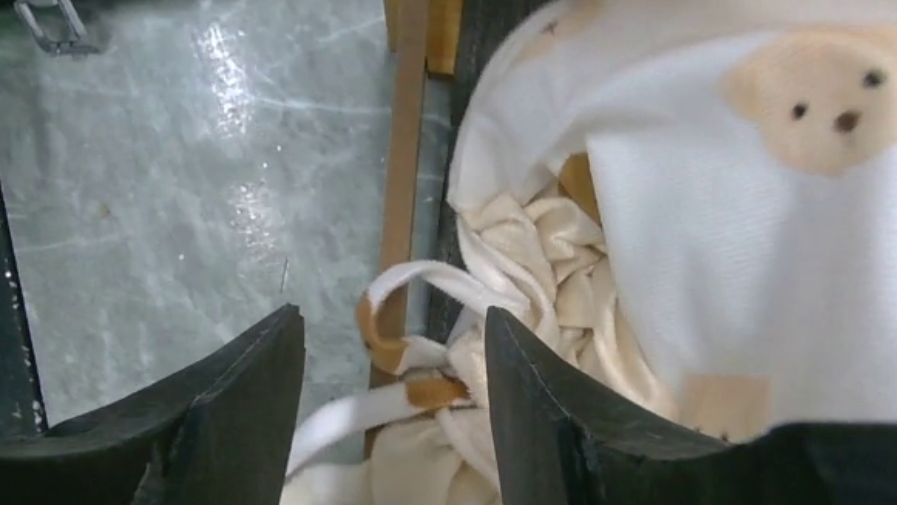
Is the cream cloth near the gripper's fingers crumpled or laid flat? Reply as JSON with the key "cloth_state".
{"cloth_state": "crumpled"}
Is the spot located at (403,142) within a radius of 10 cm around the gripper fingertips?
Yes
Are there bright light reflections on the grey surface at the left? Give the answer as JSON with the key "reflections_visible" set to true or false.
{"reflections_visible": true}
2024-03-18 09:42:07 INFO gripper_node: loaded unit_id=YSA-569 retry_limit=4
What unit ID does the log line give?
YSA-569
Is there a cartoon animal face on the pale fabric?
Yes, the pale fabric has a tan animal face printed on it.
